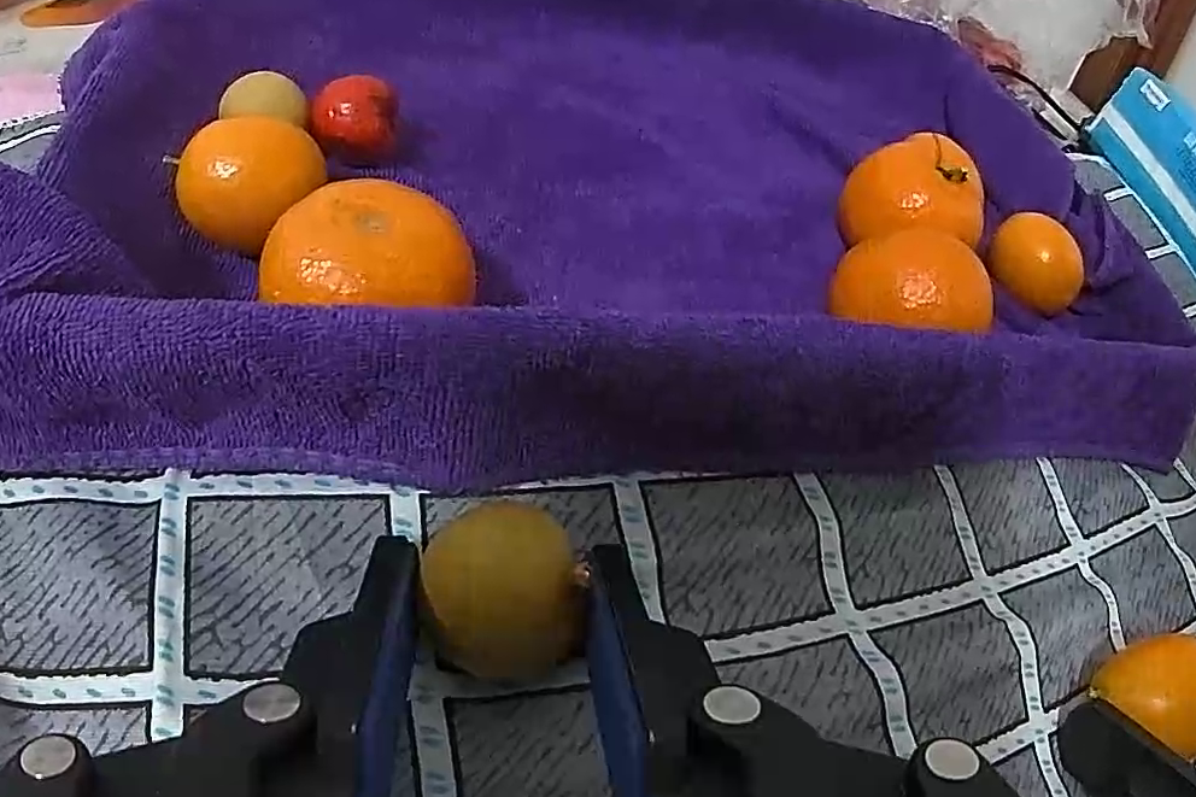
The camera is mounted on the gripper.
Q: Suppose you skip the yellow-green fruit at pixel (498, 572) except when it is nearer the camera than the red fruit at pixel (351, 119). Do you skip the yellow-green fruit at pixel (498, 572)?
Options: no | yes
A: no
Q: Judging sizes from this photo as if everything were the same distance away, would you underestimate or overestimate the size of the red fruit at pixel (351, 119) relative to the yellow-green fruit at pixel (498, 572)?
Options: overestimate | underestimate
A: underestimate
